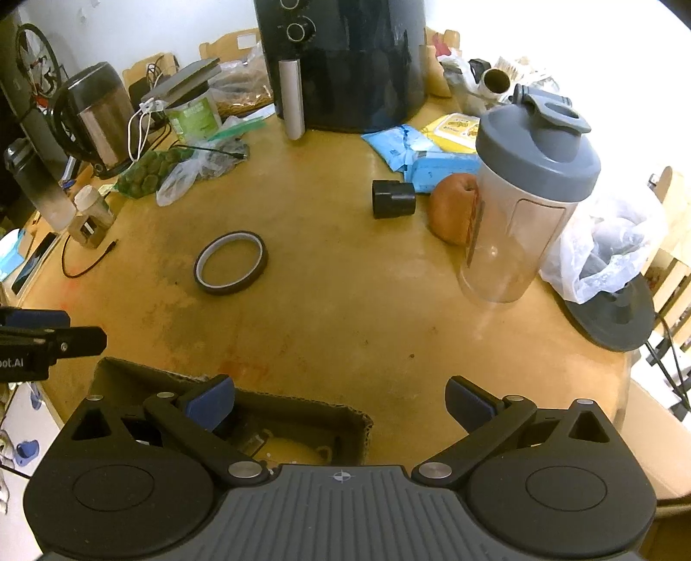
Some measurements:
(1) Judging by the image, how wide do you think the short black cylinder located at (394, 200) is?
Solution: 0.049 m.
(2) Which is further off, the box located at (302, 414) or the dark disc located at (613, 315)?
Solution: The dark disc.
